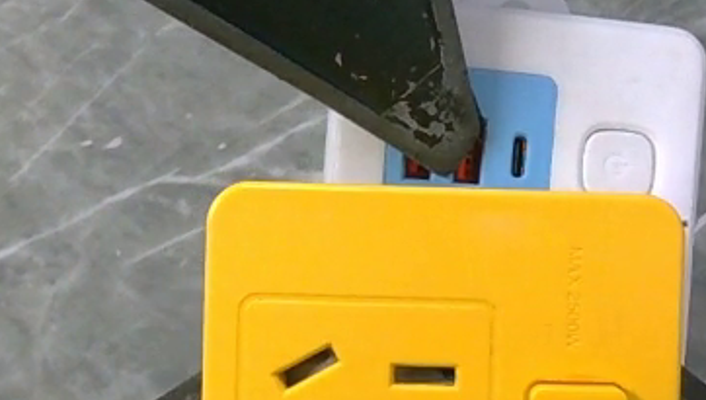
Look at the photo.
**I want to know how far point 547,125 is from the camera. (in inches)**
6.7 inches

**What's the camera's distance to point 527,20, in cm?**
17.2 centimeters

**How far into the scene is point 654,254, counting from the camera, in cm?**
9.8 centimeters

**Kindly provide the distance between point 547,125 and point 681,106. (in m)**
0.028 meters

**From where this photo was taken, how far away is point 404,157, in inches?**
6.6 inches

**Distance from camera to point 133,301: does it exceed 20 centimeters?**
yes

